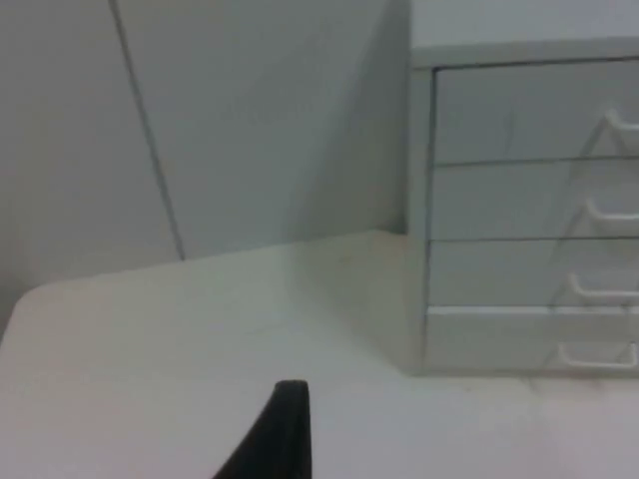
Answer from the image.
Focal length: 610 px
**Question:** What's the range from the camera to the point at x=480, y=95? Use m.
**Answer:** 0.447

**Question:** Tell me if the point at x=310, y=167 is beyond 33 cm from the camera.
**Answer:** yes

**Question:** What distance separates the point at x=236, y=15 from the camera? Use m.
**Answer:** 0.653

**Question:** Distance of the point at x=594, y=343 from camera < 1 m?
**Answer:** yes

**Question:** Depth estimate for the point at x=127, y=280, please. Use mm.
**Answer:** 814

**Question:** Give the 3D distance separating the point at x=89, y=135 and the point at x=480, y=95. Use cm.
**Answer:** 46.2

